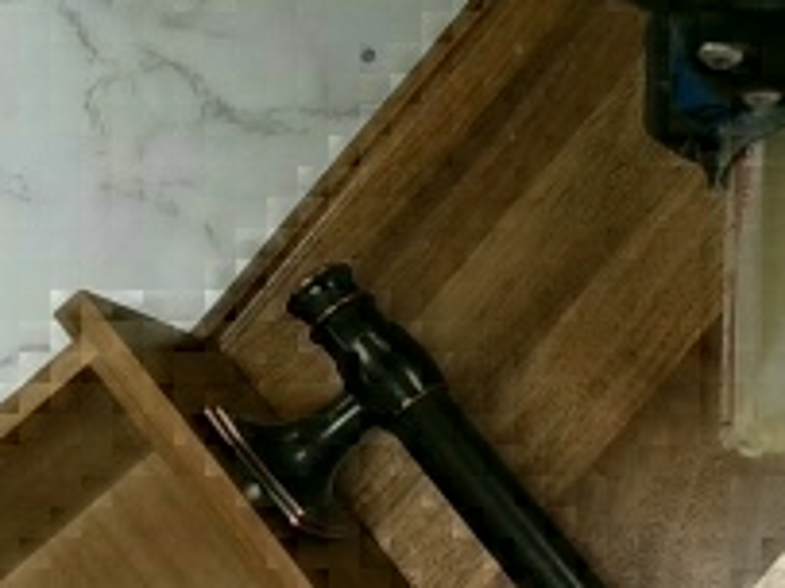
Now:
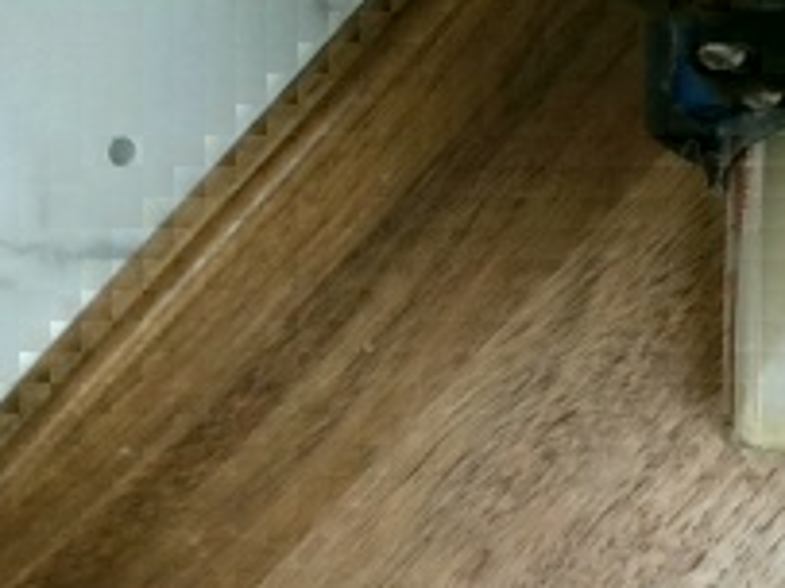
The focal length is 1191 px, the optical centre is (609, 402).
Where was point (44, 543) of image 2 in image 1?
[342, 254]
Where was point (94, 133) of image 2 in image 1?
[353, 47]
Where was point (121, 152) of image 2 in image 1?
[368, 57]
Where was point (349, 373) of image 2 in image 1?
[503, 153]
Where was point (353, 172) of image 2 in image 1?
[501, 50]
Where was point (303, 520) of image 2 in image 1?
[482, 231]
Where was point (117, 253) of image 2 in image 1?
[368, 111]
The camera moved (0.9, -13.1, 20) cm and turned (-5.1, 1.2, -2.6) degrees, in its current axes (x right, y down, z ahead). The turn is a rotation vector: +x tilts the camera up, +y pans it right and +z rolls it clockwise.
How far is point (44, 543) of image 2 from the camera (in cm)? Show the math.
Same point in image 1: (342, 254)
Lens distortion: small
With the camera's turn undone = (342, 254) rotated by (5.1, -1.2, 2.6) degrees = (321, 131)
Parallax in y = 131 - 543 = -412 px
Pixels from centre = 131 - 402 = -271 px
Depth = (focal length * move down - pixels from centre * move ahead) / parallax = (1191 * (-13.1) - (-271) * 20) / (-412) = (-15602.1 - (-5420)) / (-412) = -10182.1 / (-412) = 24.7 cm
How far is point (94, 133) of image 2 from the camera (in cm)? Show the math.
Same point in image 1: (353, 47)
Lens distortion: small
With the camera's turn undone = (353, 47) rotated by (5.1, -1.2, 2.6) degrees = (338, -86)
Parallax in x = 338 - 94 = 244 px
Pixels from centre = 338 - 609 = -271 px
Depth = (focal length * move right - pixels from centre * move ahead) / parallax = (1191 * 0.9 - (-271) * 20) / 244 = (1071.9 - (-5420)) / 244 = 6491.9 / 244 = 26.6 cm
